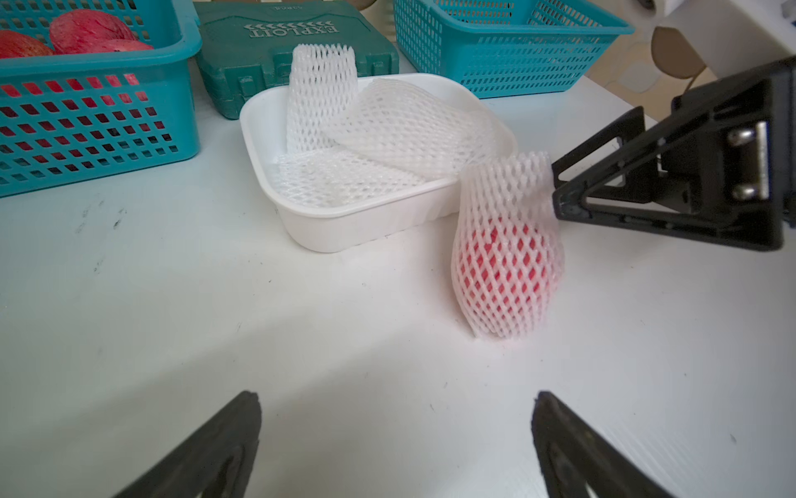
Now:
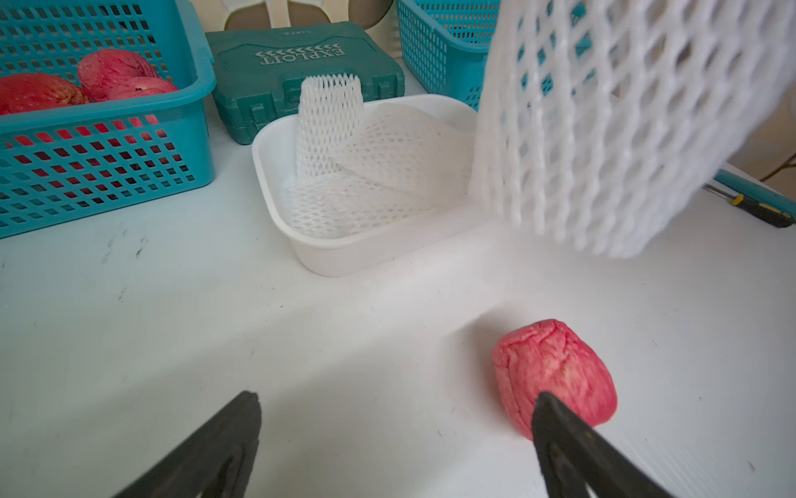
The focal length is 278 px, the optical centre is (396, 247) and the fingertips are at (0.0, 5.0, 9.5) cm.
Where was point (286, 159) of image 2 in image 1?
[276, 133]
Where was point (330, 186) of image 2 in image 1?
[322, 159]
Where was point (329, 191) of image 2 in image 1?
[320, 164]
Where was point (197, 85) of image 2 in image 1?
[181, 44]
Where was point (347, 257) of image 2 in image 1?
[340, 231]
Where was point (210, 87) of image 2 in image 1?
[196, 48]
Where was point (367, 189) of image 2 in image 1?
[360, 164]
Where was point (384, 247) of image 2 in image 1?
[378, 221]
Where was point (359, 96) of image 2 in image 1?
[353, 69]
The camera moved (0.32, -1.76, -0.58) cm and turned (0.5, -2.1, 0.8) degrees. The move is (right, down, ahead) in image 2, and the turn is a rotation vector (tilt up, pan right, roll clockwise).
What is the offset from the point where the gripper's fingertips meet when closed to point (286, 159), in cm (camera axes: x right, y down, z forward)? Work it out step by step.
In image 1: (276, 133)
Lens distortion: small, but non-square pixels can throw off triangulation
Depth ≈ 28.8 cm
Right of the camera ≈ -11.5 cm
Down from the camera ≈ -8.5 cm
From the fingertips = (right, down, depth) − fingertips = (-11.5, -8.5, 28.8) − (0.0, 5.0, 9.5) = (-11.5, -13.5, 19.3) cm
Is that point where the fingertips would close? no
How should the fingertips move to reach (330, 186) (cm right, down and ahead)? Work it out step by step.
In image 1: (322, 159)
Lens distortion: small, but non-square pixels can throw off triangulation
Depth ≈ 29.2 cm
Right of the camera ≈ -7.0 cm
Down from the camera ≈ -5.9 cm
From the fingertips = (right, down, depth) − fingertips = (-7.0, -5.9, 29.2) − (0.0, 5.0, 9.5) = (-7.0, -10.9, 19.7) cm
Is that point where the fingertips would close? no
